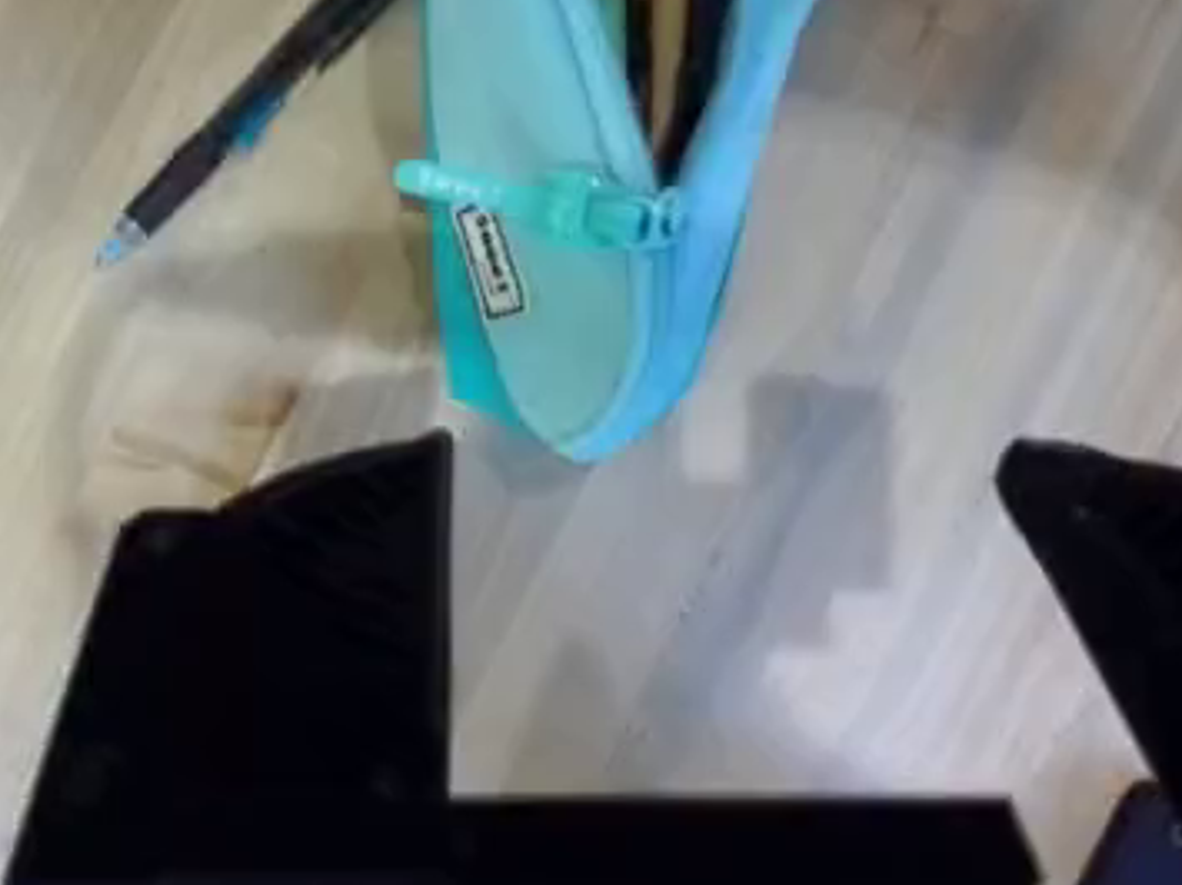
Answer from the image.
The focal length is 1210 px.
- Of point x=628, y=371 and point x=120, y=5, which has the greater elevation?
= point x=628, y=371
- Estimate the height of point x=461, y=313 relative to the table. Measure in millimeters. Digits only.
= 24
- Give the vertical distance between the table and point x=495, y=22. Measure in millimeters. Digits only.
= 79
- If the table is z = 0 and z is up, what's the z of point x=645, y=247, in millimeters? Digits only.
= 88
